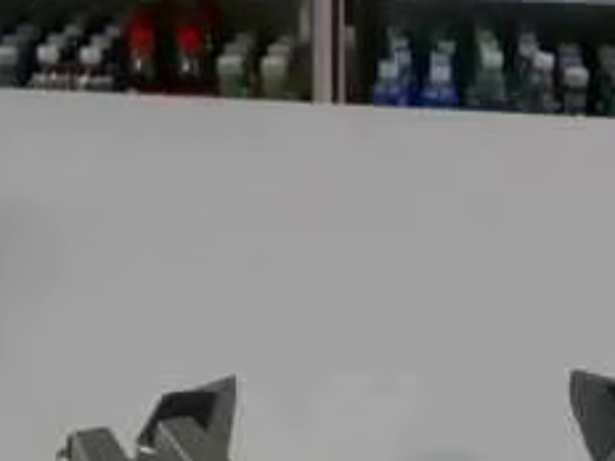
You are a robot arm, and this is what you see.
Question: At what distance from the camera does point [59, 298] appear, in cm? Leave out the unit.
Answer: 38.7

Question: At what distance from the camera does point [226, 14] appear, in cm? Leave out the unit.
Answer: 159.5

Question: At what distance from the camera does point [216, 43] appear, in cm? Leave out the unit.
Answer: 148.5

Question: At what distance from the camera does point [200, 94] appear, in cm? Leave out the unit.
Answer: 145.0

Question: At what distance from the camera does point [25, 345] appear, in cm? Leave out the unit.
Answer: 35.6

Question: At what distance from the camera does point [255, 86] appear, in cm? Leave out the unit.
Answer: 145.9

